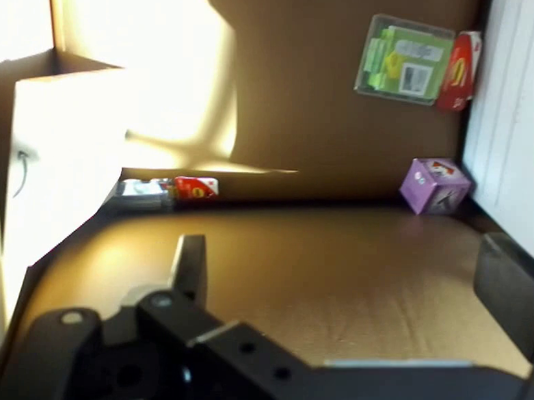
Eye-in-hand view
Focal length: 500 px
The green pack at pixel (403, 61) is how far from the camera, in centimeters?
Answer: Around 66.1 cm.
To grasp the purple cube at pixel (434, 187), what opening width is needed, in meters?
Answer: I'd say 0.095 m.
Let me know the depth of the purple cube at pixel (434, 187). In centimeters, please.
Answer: Depth: 70.3 cm.
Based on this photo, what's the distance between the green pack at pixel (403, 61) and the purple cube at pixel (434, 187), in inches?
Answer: I get 7.1 in.
